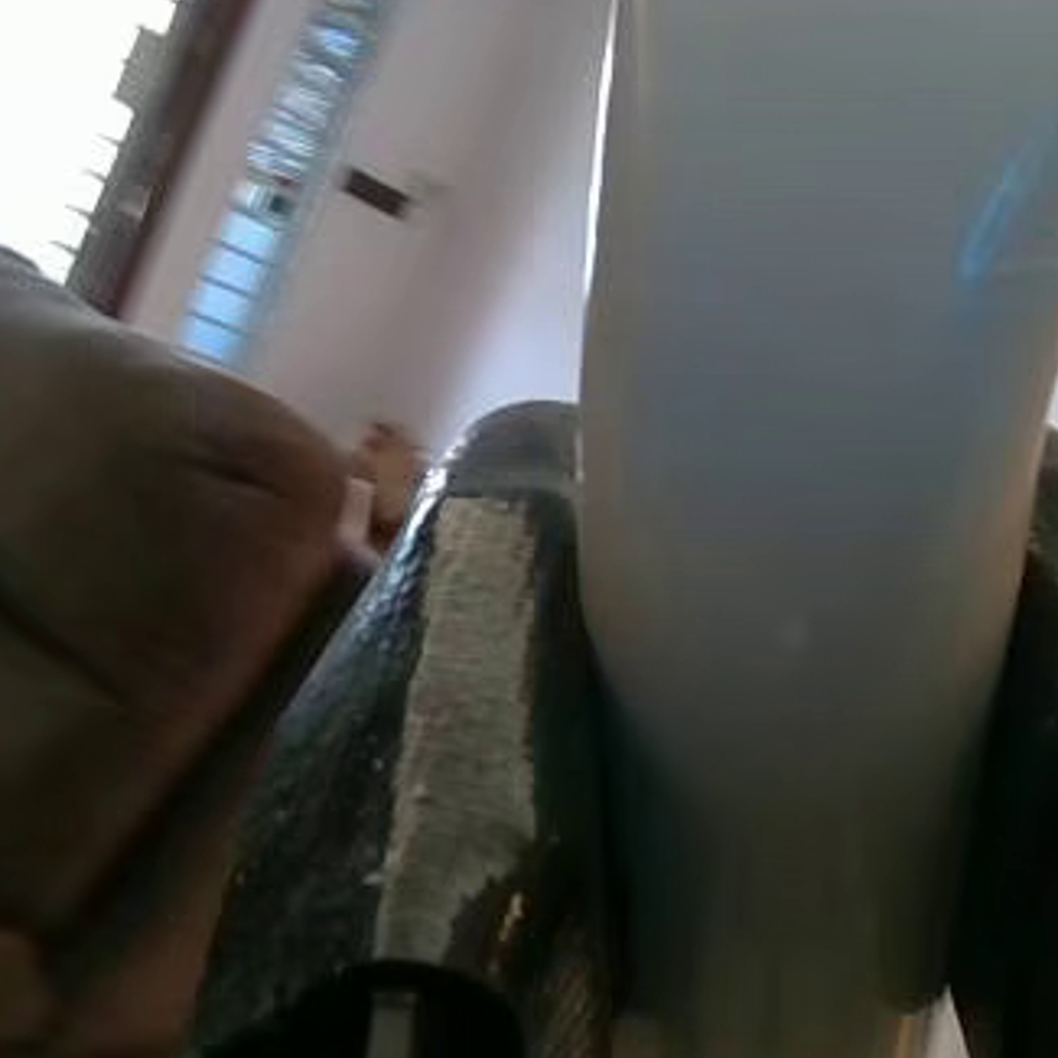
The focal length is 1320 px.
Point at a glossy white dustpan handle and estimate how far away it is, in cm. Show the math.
Position in the image: (789, 389)
Edges: (590, 330), (1036, 450)
Size in the image = sqrt((1036 - 590)^2 + (450 - 330)^2) = 462 px
Physical size: about 2.1 cm
Distance = focal length * physical size / size in the image = 1320 * 2.1 / 462 = 6.0 cm
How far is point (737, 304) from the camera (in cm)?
6.1
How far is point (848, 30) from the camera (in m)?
0.06
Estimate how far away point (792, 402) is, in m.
0.06
